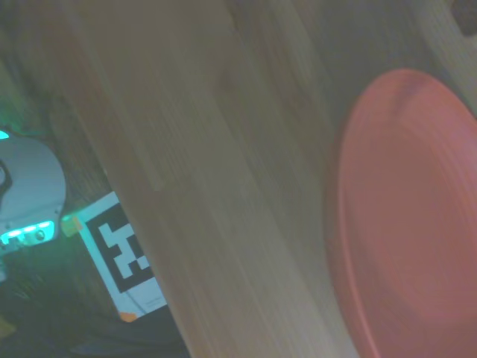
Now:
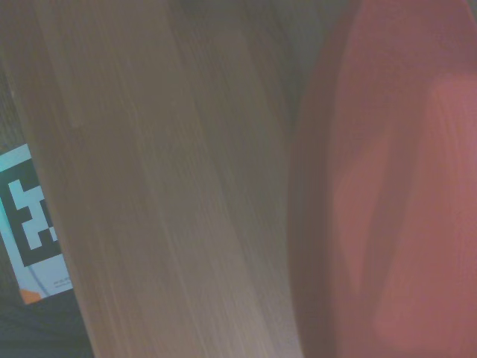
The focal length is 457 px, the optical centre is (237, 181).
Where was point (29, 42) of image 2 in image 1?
[112, 128]
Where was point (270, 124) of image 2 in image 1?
[308, 171]
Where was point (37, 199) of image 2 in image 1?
[124, 237]
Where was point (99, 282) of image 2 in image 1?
[192, 306]
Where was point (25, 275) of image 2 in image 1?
[122, 300]
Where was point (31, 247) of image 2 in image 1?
[124, 277]
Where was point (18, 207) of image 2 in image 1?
[109, 245]
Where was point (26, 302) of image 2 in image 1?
[126, 322]
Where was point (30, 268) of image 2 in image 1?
[125, 293]
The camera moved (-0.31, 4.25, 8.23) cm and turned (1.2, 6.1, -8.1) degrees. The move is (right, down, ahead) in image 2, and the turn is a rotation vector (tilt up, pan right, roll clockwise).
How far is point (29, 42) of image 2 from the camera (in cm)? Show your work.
Same point in image 1: (112, 128)
Lens distortion: small
Without the rotation = (112, 128) rotated by (-1.2, -6.1, 8.1) degrees = (67, 115)
Disparity in y = 115 - 42 = 73 px
Pixels from centre = 115 - 181 = -66 px
Depth = (focal length * move down - pixels from centre * move ahead) / disparity = (457 * 4.25 - (-66) * 8.23) / 73 = (1942.25 - (-543.18)) / 73 = 2485.43 / 73 = 34.0 cm
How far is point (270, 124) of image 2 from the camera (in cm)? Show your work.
Same point in image 1: (308, 171)
Lens distortion: small
Without the rotation = (308, 171) rotated by (-1.2, -6.1, 8.1) degrees = (259, 187)
Disparity in y = 187 - 124 = 63 px
Pixels from centre = 187 - 181 = 6 px
Depth = (focal length * move down - pixels from centre * move ahead) / disparity = (457 * 4.25 - 6 * 8.23) / 63 = (1942.25 - 49.38) / 63 = 1892.87 / 63 = 30.0 cm
